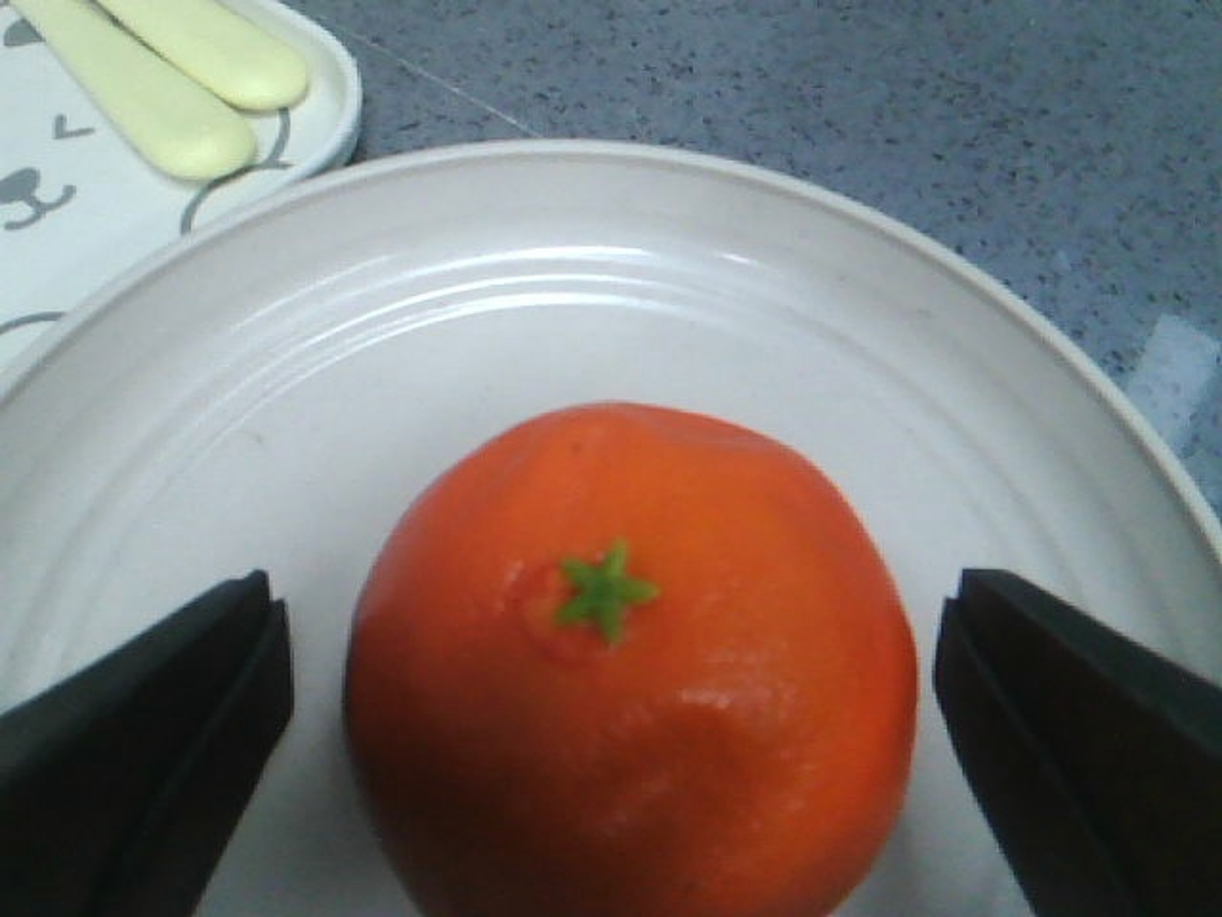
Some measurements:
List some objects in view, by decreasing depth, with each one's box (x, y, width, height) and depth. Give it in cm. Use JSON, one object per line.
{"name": "pale yellow utensil", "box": [97, 0, 212, 111], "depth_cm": 21.3}
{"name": "pale yellow utensil", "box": [11, 0, 245, 181], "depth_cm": 20.3}
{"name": "white bear face plate", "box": [0, 0, 361, 371], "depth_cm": 19.6}
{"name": "white round plate", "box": [0, 141, 1222, 776], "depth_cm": 16.6}
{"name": "red toy tomato", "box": [346, 403, 570, 514], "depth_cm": 9.2}

